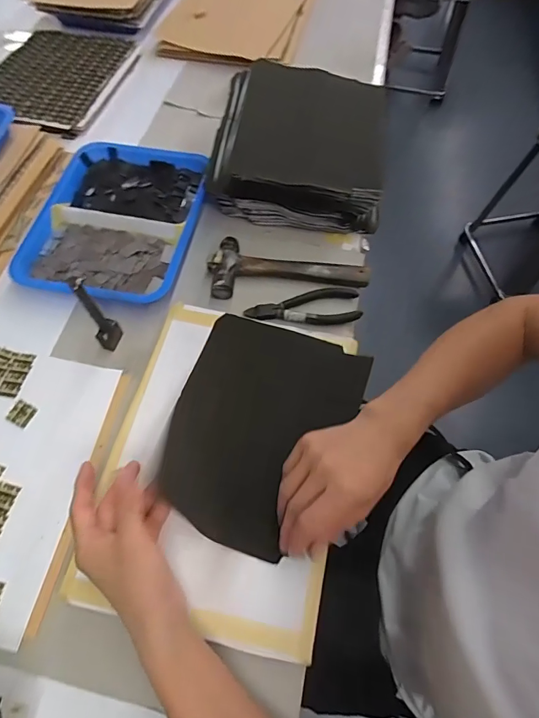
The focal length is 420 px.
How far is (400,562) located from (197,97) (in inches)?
30.70

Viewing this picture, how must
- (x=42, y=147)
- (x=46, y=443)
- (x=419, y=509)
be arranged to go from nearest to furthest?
(x=46, y=443) < (x=419, y=509) < (x=42, y=147)

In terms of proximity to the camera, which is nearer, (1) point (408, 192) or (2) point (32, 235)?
(2) point (32, 235)

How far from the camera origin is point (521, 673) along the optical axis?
241 millimetres

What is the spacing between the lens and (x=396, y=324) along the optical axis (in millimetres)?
2503

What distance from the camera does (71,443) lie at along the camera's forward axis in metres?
0.463

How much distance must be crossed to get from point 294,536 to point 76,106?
746 millimetres

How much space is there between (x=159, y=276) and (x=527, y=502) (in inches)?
18.50

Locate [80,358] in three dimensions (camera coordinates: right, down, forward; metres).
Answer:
(-0.232, -0.001, 0.505)

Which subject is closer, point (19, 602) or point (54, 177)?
point (19, 602)

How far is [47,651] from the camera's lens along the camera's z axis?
37.6 cm

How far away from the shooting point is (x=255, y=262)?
1.807ft

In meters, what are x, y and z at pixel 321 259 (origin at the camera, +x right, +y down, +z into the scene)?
(0.070, -0.135, 0.559)

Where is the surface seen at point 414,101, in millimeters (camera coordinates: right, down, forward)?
(588, -1052, 1695)

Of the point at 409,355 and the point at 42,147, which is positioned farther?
the point at 409,355

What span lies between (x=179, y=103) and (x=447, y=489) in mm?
743

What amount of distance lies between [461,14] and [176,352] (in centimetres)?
173.5

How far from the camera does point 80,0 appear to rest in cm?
85.1

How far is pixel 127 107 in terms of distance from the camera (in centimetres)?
72.1

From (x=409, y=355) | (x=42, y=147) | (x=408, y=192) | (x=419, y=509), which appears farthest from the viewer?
(x=409, y=355)

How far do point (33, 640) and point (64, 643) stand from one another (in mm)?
28

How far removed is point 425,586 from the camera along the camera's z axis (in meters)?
0.463

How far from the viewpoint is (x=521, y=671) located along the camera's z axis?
0.242 metres
